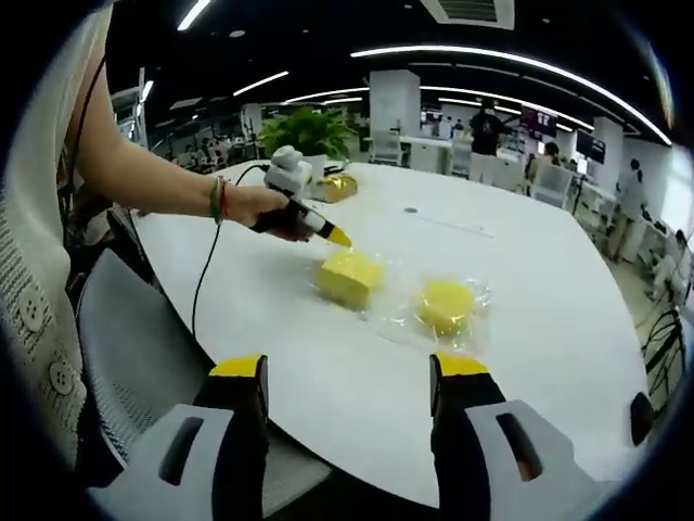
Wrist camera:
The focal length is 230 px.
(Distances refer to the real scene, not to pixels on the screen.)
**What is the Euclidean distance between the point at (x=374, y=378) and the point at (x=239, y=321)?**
21.5 cm.

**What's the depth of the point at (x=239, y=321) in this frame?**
31.3 cm.

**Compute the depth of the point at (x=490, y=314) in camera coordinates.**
30.0 cm.

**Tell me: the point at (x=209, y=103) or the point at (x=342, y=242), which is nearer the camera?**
The point at (x=342, y=242).

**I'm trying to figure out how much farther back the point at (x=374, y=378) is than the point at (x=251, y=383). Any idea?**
16.1 cm.

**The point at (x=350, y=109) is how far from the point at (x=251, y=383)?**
591.8 cm.

